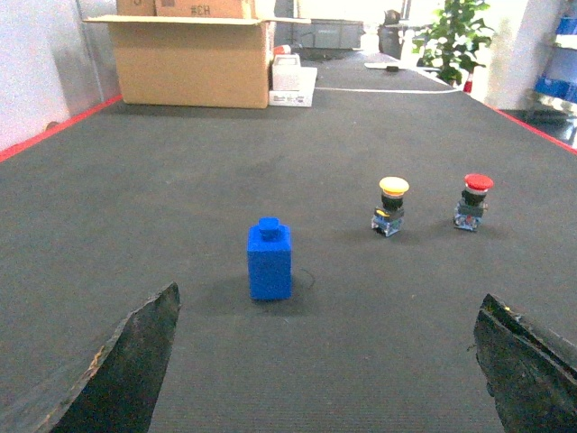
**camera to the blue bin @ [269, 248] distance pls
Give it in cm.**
Approximately 38.1 cm.

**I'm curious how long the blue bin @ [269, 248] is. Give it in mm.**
My estimate is 95 mm.

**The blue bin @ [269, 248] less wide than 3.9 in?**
yes

